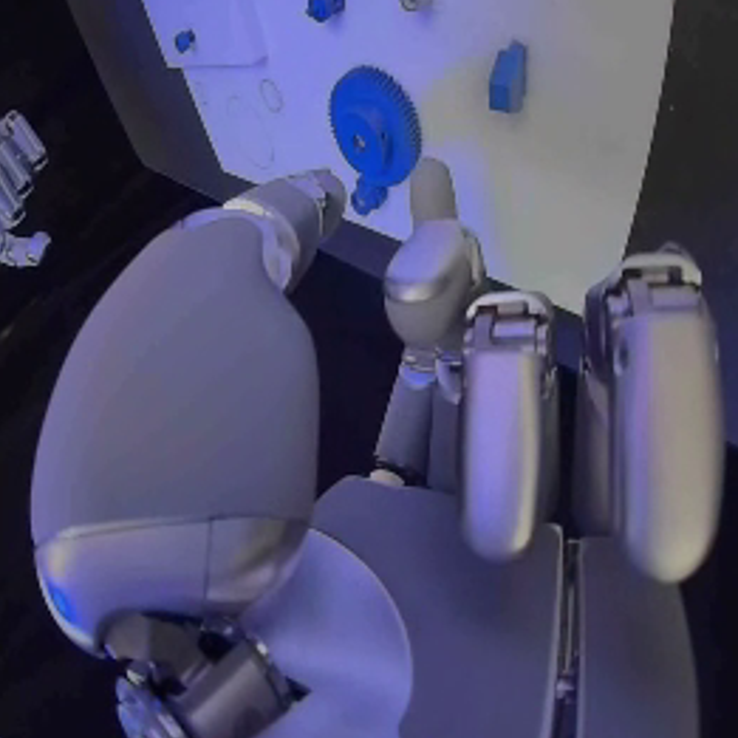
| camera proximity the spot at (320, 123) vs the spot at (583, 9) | the spot at (583, 9) |
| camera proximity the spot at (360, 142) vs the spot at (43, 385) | the spot at (360, 142) |
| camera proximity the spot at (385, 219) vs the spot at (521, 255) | the spot at (521, 255) |
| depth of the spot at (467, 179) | 202 millimetres |
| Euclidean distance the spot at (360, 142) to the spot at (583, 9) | 140 millimetres |
